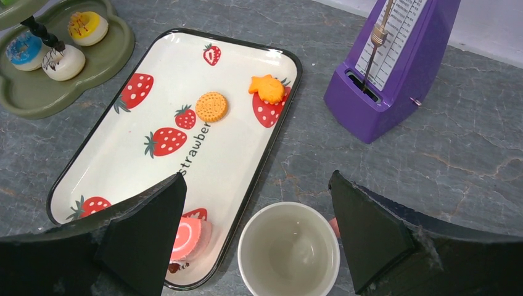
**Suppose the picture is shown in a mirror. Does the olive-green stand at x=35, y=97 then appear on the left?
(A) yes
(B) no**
B

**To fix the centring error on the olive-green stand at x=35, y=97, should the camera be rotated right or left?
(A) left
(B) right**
A

